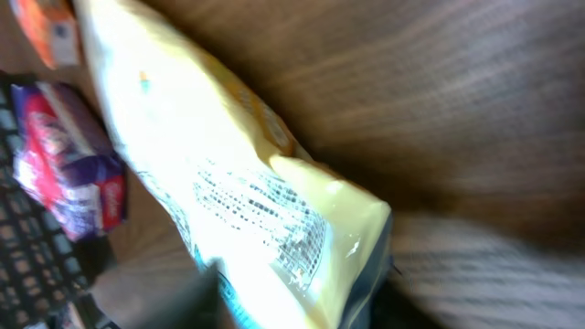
To come at the red-and-blue liner pack from its side facing away from the gripper, should you approach it from its left or right, in the camera's view? Answer in JSON.
=> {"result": "left"}
Seen from the camera, would moving rightward make the gripper's sideways miss of the small orange packet at (46,18) worse? Answer in JSON.
=> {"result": "yes"}
If the red-and-blue liner pack were slid sideways to the nearer side edge of the photo, which edge would it reach, right or left? Answer in JSON.
=> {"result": "left"}
If two balls were rolled at equal speed straight from the camera, one to the pale yellow pouch and one to the red-and-blue liner pack, which object would be hit first, the red-and-blue liner pack or the pale yellow pouch? Answer in JSON.
=> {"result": "the pale yellow pouch"}
Suppose I flip the picture like a mirror. Where does the pale yellow pouch land relative to the small orange packet at (46,18): left or right? Answer in JSON.
=> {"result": "left"}
Is it true that the pale yellow pouch is closer to the camera than the red-and-blue liner pack? Answer in JSON.
=> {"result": "yes"}
